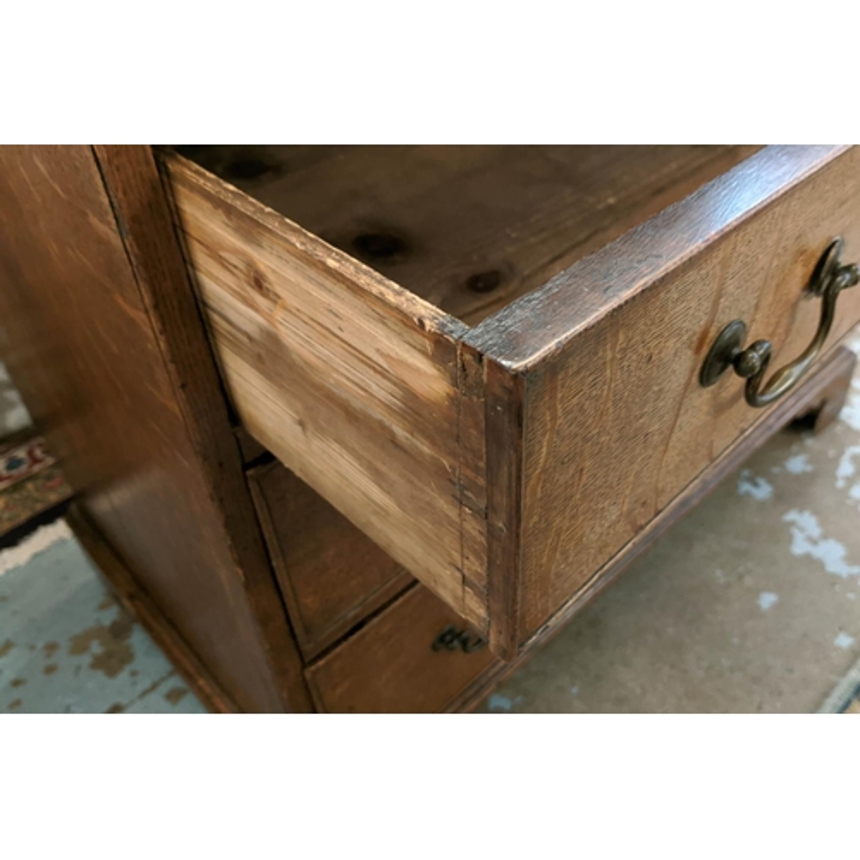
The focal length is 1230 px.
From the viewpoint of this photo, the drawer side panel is 711mm away.
